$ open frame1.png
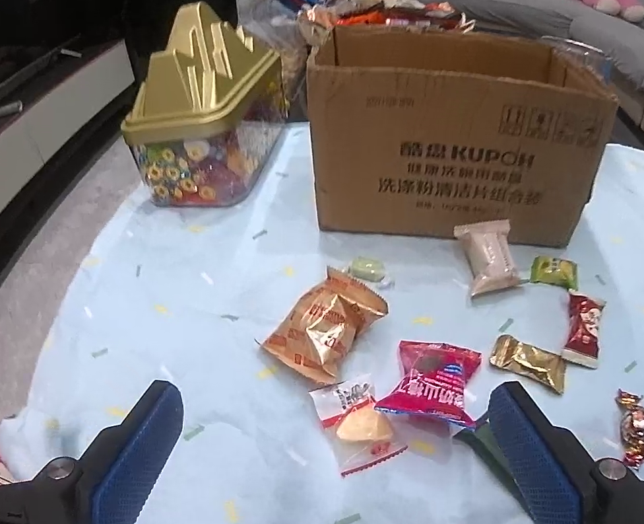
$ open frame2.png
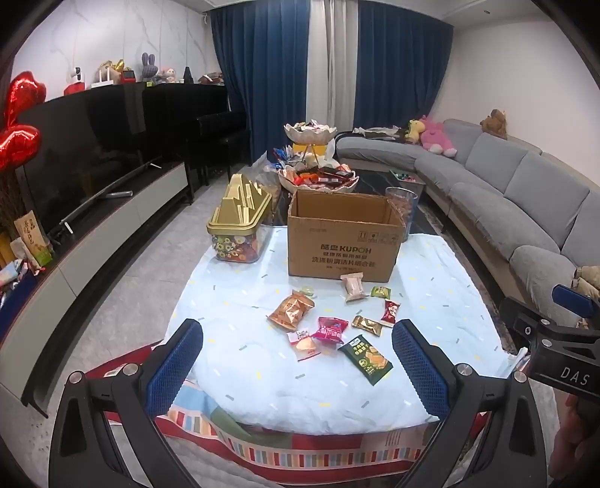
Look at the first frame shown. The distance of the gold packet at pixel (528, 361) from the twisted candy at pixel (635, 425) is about 9.3 cm.
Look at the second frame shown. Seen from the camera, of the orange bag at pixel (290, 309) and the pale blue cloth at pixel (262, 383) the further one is the orange bag.
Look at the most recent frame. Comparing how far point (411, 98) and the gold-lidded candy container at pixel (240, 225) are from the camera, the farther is point (411, 98).
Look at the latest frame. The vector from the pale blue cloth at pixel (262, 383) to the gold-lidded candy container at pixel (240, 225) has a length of 33.2 cm.
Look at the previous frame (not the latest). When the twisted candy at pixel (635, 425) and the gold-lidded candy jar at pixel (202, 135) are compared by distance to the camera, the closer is the twisted candy.
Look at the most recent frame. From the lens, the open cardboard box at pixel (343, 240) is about 44.4 cm away.
